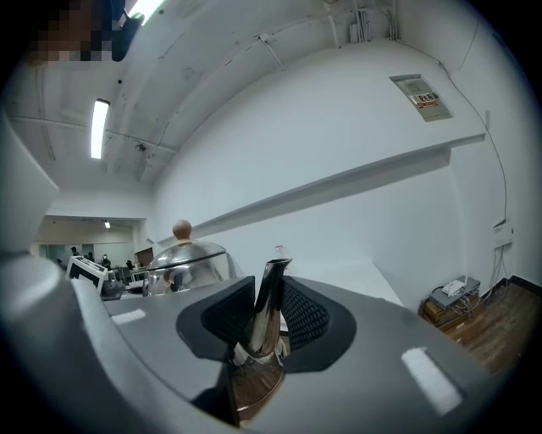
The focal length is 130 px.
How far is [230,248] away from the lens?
4.714 feet

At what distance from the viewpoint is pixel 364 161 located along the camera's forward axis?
701mm

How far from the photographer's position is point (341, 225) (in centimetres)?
90.2

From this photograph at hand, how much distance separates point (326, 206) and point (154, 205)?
3.825 meters

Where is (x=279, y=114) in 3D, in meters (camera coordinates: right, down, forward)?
(0.077, -0.957, 1.021)

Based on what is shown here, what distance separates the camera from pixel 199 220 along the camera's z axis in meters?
1.505

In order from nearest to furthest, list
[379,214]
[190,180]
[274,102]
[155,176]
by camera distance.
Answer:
[379,214]
[274,102]
[190,180]
[155,176]

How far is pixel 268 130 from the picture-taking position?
1.066 m

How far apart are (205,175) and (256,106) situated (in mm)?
1029

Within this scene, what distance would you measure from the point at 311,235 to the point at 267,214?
0.452 meters

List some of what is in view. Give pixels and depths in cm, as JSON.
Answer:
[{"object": "steel spout", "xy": [266, 309], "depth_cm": 9.5}]

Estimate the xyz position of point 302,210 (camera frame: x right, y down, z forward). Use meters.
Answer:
(0.268, -0.046, 1.051)

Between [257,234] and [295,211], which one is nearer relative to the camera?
[295,211]

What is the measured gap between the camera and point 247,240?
1319 mm

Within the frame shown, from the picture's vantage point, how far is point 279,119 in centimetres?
101.4

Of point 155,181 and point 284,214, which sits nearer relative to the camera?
point 284,214

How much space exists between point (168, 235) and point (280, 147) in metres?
2.509

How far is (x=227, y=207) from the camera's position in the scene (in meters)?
1.260
